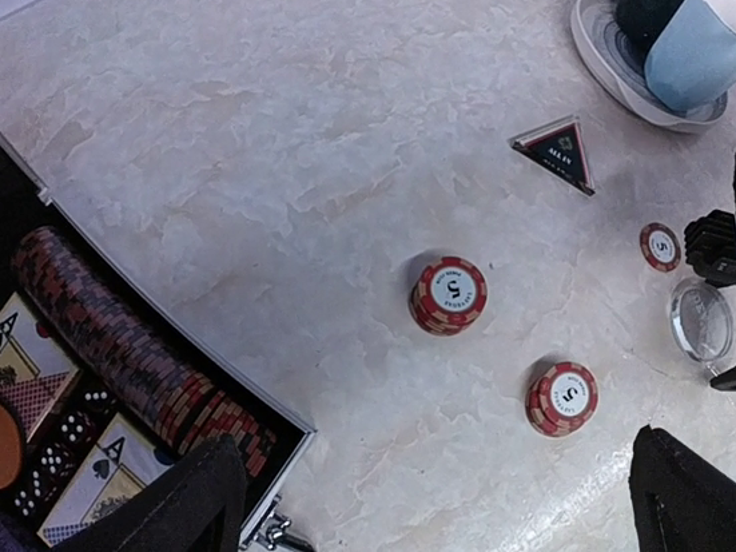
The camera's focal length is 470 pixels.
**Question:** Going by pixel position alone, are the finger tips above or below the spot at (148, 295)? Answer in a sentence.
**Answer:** The finger tips appear below the spot at (148, 295) in the image.

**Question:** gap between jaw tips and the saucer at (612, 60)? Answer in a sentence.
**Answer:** The gap from the gripper tips to the saucer at (612, 60) is around 407 millimetres.

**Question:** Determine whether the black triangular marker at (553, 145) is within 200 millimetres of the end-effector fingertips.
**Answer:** No.

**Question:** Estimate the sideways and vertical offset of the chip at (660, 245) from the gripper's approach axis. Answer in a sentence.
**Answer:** The sideways and vertical offset from the gripper's axis to the chip at (660, 245) is 177 millimetres to the right and 68 millimetres down.

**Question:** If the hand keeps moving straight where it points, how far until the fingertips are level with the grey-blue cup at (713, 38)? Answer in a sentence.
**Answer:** Along where the gripper points, the separation between its tips and the grey-blue cup at (713, 38) is 273 millimetres.

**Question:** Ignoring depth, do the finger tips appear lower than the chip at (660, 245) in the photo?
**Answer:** Yes.

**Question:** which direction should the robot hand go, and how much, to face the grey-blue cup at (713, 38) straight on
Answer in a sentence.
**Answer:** The gripper is lined up with the grey-blue cup at (713, 38) once it moves 222 millimetres to the right and 91 millimetres up.

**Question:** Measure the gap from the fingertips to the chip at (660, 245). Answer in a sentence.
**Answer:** The straight-line distance between the gripper tips and the chip at (660, 245) is 299 millimetres.

